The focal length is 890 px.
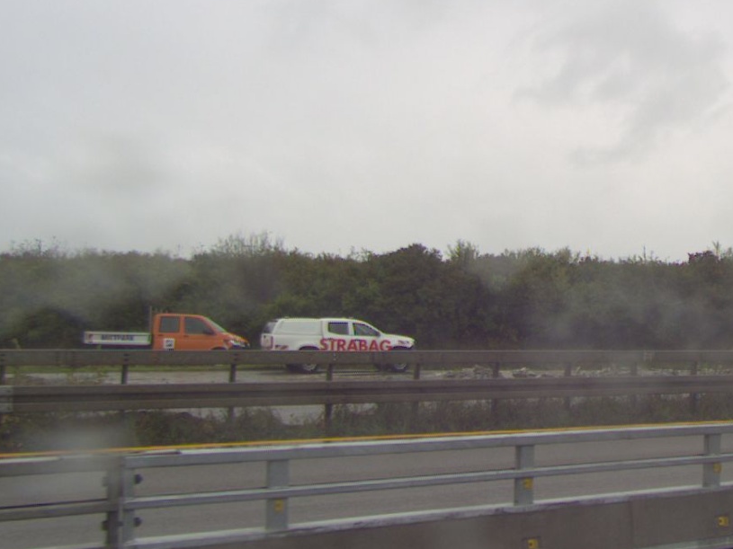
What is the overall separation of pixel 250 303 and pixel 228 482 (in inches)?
1476

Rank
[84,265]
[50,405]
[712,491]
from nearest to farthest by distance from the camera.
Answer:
[712,491] < [50,405] < [84,265]

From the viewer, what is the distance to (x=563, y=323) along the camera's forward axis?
44996mm

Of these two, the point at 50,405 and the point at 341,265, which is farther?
the point at 341,265

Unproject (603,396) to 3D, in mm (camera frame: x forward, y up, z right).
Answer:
(14335, -1957, 3950)

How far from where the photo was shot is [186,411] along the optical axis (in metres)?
12.5

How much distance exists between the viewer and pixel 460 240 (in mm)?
48018

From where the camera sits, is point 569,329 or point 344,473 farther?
point 569,329

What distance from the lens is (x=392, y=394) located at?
1282 cm

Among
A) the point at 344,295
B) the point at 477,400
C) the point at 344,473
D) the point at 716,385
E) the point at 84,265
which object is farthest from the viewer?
the point at 84,265

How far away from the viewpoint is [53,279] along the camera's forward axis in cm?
4601

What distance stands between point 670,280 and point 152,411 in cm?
3921

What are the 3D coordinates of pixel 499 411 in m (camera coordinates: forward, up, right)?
(13.53, -2.04, 2.05)

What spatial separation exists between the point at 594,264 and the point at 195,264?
68.1 ft

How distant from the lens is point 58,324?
44.6m

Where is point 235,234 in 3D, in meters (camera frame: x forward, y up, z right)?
(48.37, 1.97, -6.53)

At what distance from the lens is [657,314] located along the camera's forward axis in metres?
45.8

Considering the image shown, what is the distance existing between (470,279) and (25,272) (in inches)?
849

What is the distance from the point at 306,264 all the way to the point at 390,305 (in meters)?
4.69

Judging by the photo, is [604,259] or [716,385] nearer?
[716,385]

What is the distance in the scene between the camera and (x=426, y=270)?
153 ft

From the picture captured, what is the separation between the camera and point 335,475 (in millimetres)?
8395

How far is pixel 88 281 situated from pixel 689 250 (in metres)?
31.6
